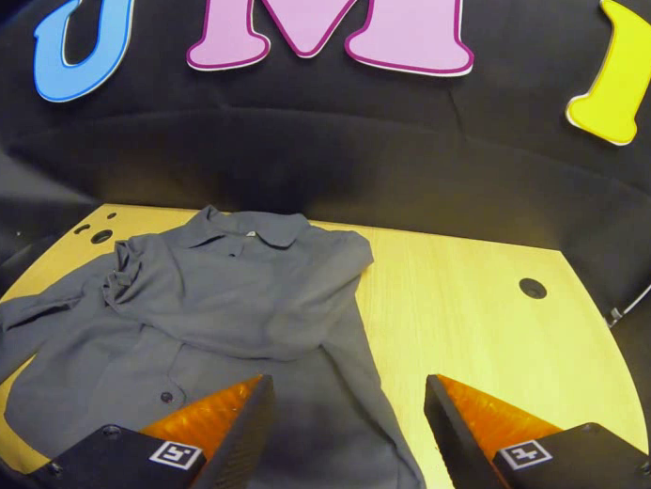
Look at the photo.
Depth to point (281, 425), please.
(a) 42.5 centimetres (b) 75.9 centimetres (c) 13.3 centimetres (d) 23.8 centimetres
d
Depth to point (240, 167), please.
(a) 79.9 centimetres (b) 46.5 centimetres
b
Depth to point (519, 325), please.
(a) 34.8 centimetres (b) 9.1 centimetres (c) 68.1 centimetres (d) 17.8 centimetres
a
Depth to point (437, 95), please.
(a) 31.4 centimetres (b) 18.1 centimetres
a
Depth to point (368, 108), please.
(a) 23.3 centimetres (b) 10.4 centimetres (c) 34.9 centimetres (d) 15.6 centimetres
c
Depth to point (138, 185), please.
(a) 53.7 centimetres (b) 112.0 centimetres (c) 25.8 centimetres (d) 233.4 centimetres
a
